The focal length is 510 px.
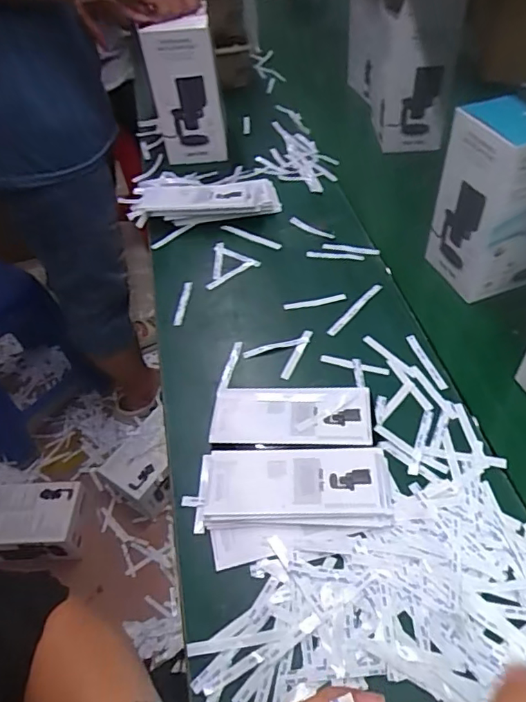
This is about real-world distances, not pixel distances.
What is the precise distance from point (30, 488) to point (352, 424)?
1.022 m

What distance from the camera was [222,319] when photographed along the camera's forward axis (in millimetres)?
730

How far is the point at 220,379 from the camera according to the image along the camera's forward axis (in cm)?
66.2

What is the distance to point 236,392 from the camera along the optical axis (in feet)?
2.064

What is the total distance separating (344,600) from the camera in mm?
462

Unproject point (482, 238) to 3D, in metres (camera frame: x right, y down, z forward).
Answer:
(0.287, -0.146, 0.653)

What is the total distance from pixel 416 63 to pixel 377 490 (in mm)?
804

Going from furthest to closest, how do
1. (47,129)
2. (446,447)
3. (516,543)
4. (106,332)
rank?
(106,332) → (47,129) → (446,447) → (516,543)

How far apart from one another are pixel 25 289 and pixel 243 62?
29.77 inches

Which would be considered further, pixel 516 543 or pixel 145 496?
pixel 145 496

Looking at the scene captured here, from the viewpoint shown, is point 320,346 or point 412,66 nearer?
point 320,346

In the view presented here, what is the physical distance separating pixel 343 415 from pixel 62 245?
2.652ft

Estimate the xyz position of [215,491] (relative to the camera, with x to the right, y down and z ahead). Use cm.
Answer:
(-4.8, 14.5, 53.2)

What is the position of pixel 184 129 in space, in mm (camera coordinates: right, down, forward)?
(-144, -412, 971)

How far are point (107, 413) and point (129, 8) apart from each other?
1.091 metres

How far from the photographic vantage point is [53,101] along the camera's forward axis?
92.6cm

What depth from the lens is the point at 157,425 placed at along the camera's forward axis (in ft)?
4.483

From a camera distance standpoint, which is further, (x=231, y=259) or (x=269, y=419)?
(x=231, y=259)

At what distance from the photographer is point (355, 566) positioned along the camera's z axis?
1.576ft

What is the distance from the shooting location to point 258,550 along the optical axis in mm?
502

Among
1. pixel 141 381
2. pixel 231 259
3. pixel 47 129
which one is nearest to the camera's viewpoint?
pixel 231 259

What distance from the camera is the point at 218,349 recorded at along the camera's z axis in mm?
686

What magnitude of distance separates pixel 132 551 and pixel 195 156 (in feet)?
3.098
